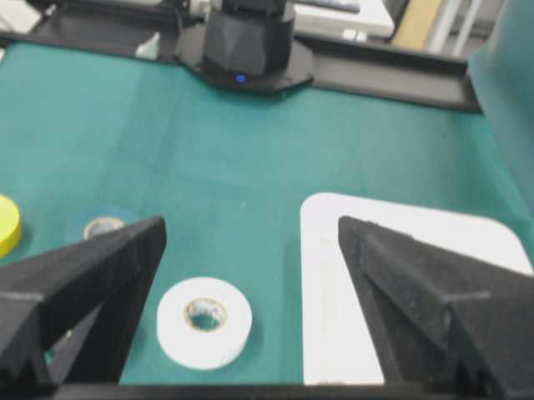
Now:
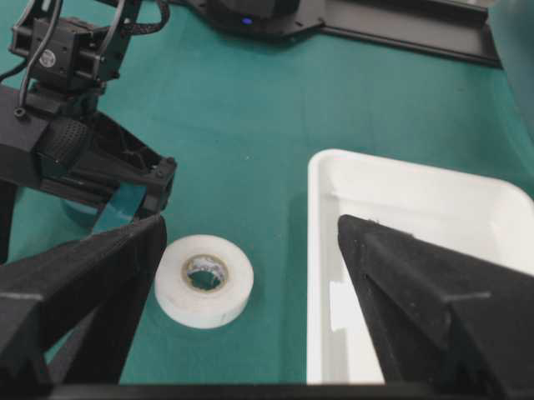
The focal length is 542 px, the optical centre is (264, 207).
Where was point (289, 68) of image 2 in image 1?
[281, 121]
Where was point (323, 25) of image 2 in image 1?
[312, 80]
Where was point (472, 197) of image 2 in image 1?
[460, 236]
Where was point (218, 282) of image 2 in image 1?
[217, 323]
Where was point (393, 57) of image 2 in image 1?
[380, 107]
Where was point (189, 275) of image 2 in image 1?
[190, 317]
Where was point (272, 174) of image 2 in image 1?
[267, 220]
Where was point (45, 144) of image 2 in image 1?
moved
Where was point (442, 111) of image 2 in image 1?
[428, 156]
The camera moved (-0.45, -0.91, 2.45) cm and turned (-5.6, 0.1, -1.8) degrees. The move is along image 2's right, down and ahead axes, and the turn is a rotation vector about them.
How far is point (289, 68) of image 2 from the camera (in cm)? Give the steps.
In image 1: (281, 121)
Lens distortion: small
With the camera's turn undone = (281, 121) rotated by (5.6, -0.1, 1.8) degrees = (284, 66)
Shift in x = 284 − 289 = -5 px, too small to triangulate
Estimated depth ≈ 66.2 cm
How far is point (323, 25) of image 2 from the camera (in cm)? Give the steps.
In image 1: (312, 80)
Lens distortion: small
With the camera's turn undone = (312, 80) rotated by (5.6, -0.1, 1.8) degrees = (317, 24)
Shift in x = 317 − 323 = -6 px, too small to triangulate
Estimated depth ≈ 73.1 cm
